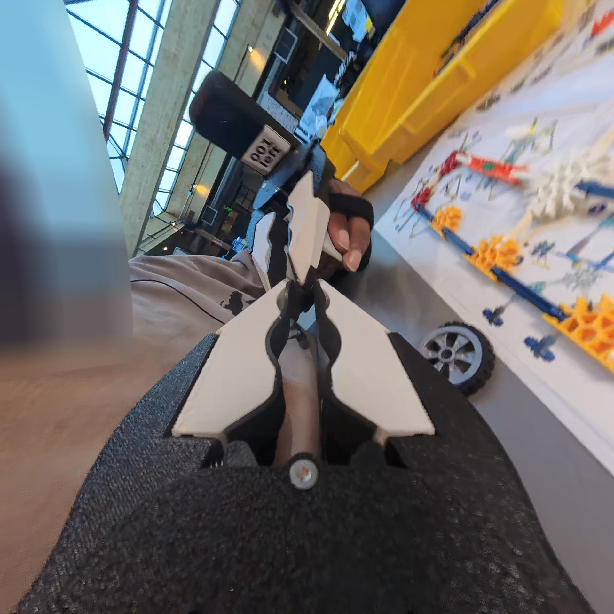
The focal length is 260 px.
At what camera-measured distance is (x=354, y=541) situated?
0.04m

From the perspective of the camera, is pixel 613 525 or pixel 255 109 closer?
pixel 613 525

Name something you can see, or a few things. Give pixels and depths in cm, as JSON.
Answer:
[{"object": "wheel", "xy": [457, 357], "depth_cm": 15.6}, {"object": "like white sticker", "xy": [265, 154], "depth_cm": 23.8}]

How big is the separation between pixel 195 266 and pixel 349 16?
19.992ft

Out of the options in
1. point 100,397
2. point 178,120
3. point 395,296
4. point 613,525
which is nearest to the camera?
point 613,525

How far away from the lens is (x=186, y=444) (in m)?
0.06

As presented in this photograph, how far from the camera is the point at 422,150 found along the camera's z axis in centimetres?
34.9

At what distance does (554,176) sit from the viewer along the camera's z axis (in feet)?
0.49

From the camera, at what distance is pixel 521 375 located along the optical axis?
4.93 inches

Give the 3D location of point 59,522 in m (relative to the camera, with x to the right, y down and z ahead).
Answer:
(-0.139, 0.121, 0.145)

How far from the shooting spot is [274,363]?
0.09m

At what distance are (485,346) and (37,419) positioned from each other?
0.928ft

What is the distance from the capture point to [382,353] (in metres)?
0.09

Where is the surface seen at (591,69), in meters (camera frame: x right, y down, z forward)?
(0.190, -0.159, 0.172)

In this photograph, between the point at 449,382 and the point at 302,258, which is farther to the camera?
the point at 302,258

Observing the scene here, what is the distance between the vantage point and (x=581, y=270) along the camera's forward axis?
12.4cm

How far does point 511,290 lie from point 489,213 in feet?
0.25

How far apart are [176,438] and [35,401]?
0.20 metres
